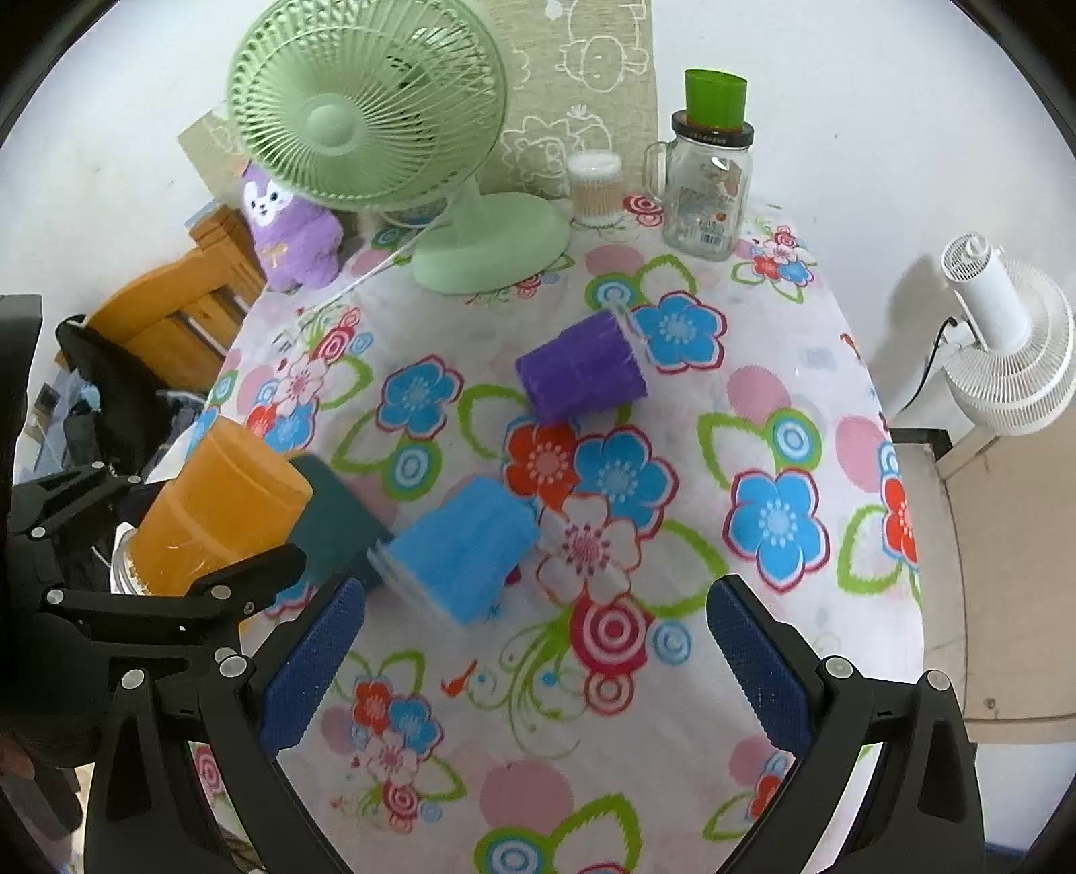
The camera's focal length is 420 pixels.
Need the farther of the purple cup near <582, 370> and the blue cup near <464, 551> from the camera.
the purple cup
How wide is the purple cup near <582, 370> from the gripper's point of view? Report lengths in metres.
0.072 metres
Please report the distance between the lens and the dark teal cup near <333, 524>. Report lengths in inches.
9.3 inches
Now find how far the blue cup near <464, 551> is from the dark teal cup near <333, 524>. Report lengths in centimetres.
9.5 centimetres
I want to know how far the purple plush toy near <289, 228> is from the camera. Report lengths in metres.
0.364 metres
